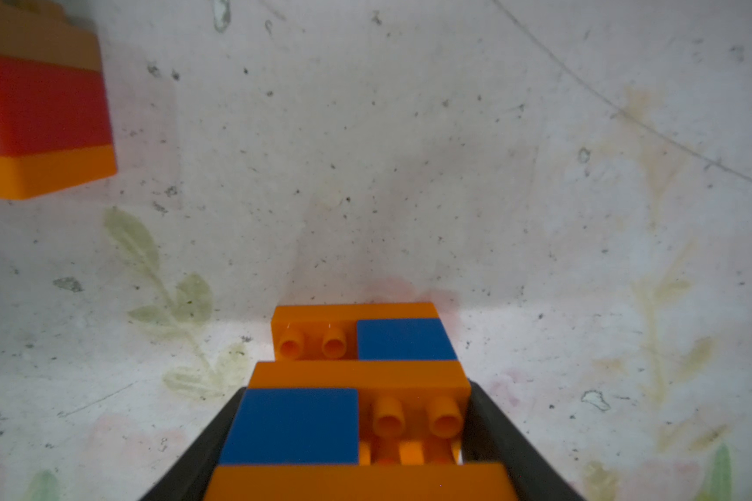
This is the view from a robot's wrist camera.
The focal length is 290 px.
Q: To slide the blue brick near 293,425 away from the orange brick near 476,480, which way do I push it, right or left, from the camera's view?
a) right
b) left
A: b) left
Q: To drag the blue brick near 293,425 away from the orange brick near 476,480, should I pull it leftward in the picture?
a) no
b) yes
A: b) yes
